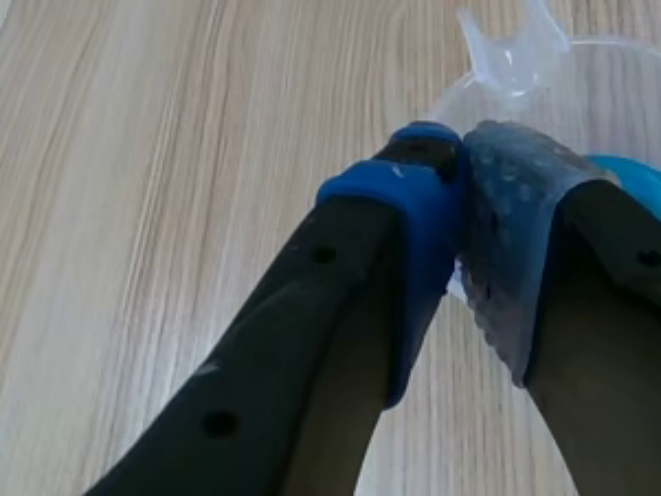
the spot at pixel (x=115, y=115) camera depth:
0.436 m
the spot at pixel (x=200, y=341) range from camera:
0.351 m
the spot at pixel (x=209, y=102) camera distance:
0.418 m
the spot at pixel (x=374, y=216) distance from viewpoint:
0.100 m
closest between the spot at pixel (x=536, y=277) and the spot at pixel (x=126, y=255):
the spot at pixel (x=536, y=277)
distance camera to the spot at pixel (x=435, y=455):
0.294 m
